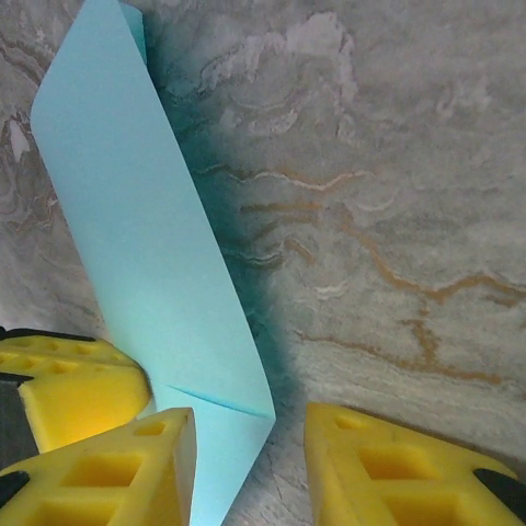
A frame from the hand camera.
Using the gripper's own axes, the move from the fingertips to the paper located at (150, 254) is 2.9cm to the left, 2.0cm up and 4.7cm forward.
